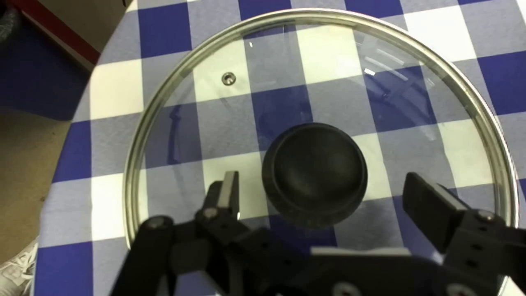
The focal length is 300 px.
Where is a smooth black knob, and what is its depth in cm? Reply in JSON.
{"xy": [316, 170], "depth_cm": 15.1}
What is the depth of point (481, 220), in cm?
11.2
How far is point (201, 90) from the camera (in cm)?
22.1
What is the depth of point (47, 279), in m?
0.202
